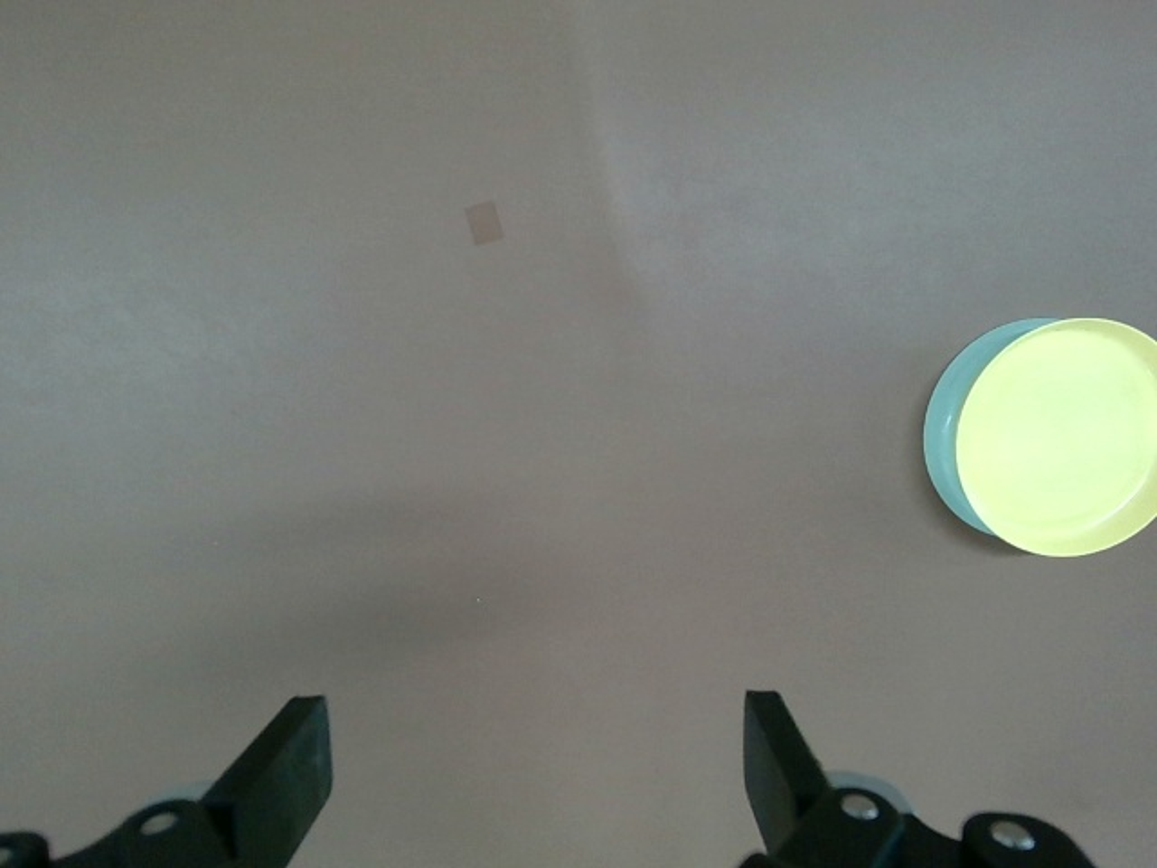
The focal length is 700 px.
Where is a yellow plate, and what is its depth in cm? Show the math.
Pixel: (1058, 416)
Edges: (1056, 322), (1056, 556)
Size in pixels = 556 - 322 = 234 px
Actual size ~ 18.0 cm
Distance from the camera = focal length * actual size / size in pixels = 700 * 18.0 / 234 = 53.8 cm
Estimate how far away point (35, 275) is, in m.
0.546
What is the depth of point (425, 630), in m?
0.589
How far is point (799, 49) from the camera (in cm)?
52.4
